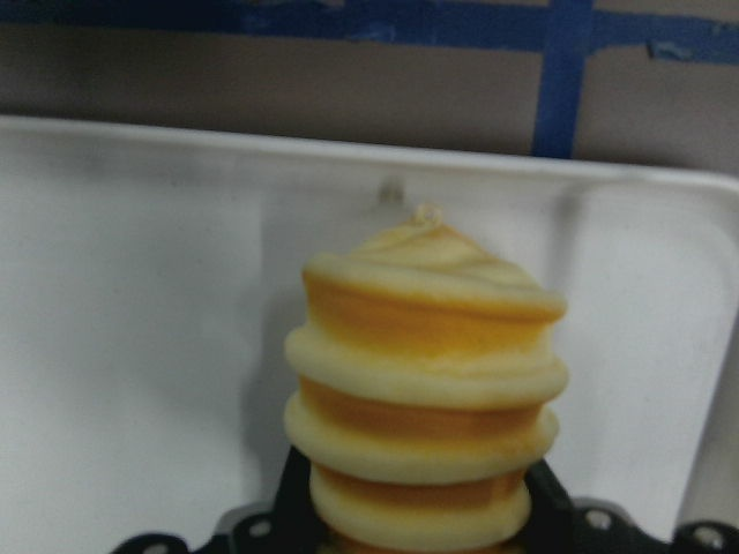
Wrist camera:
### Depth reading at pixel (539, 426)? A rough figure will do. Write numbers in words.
Five inches.

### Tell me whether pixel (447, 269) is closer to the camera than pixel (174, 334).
Yes.

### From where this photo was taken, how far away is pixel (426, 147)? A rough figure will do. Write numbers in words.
Five inches.

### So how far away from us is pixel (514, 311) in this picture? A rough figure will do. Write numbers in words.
Four inches.

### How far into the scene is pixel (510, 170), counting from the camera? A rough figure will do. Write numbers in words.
Five inches.

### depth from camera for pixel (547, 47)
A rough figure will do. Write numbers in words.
Five inches.

